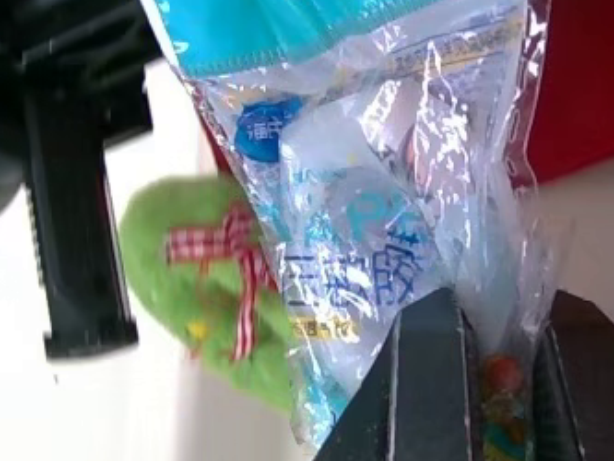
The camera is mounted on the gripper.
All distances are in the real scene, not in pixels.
Q: Please compute the straight-line distance between the point at x=211, y=212 and the point at x=48, y=310. Round it.
A: Roughly 0.06 m
Q: Ranking the point at x=28, y=192 and the point at x=275, y=56 by distance from the camera, which comes out farther?
A: The point at x=28, y=192
Q: What is the true 3D distance from the point at x=28, y=192 to the point at x=244, y=177? Round it.
A: Roughly 0.05 m
Q: Looking from the camera, how much further away is the point at x=48, y=310 than the point at x=244, y=177? Round it.
A: Roughly 0.02 m
Q: Tell me if the point at x=428, y=426 is nearer to the camera than 0.1 m.
A: Yes
Q: How far is the point at x=212, y=59 from me, looking through this camera? Round it.
A: Roughly 0.10 m
Q: Checking: how far is the point at x=212, y=59 from the point at x=428, y=426? Round it.
A: Roughly 0.06 m
